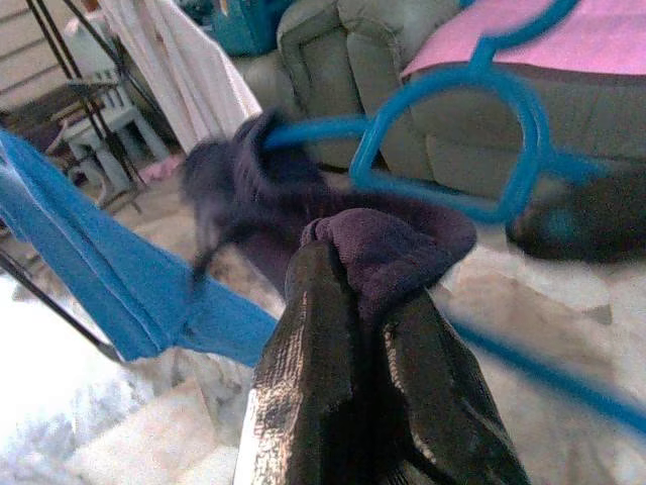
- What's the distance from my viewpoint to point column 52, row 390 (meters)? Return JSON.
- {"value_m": 1.07}
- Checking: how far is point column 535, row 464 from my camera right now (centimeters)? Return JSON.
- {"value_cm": 69}
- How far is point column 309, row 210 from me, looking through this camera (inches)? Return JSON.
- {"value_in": 5}
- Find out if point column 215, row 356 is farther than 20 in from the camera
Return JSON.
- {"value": true}
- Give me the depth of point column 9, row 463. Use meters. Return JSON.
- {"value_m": 0.94}
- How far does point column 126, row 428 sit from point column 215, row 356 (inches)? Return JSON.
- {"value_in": 10}
